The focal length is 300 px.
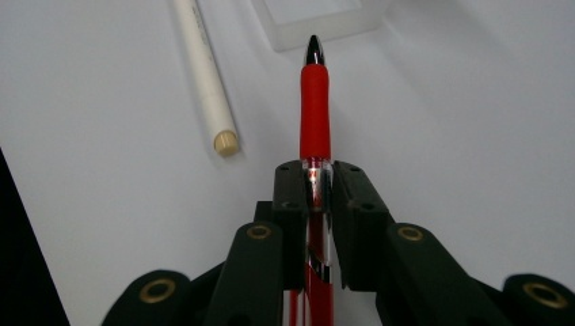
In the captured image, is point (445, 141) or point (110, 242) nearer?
point (110, 242)

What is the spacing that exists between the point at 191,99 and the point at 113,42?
59 millimetres

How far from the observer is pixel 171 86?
155 millimetres

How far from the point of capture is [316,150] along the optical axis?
0.297 ft

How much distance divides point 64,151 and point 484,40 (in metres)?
0.246

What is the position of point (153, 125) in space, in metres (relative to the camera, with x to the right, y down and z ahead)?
(-0.066, -0.018, 0.146)

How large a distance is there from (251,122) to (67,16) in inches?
4.96

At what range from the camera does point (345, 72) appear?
0.167 meters

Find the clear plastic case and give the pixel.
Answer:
(312, 16)

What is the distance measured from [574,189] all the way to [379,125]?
0.341ft

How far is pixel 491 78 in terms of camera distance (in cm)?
17.4

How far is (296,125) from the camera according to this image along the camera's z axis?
0.152 meters

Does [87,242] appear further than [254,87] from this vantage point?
No

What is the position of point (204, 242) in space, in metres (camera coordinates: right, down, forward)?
(-0.036, 0.034, 0.126)

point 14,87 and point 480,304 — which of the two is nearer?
point 480,304

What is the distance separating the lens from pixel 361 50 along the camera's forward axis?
174mm

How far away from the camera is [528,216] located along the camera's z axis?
0.142 meters

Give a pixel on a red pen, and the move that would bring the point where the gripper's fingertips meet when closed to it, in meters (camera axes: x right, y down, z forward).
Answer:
(313,102), offset (0.000, -0.026, -0.019)

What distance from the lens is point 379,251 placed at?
0.069 metres
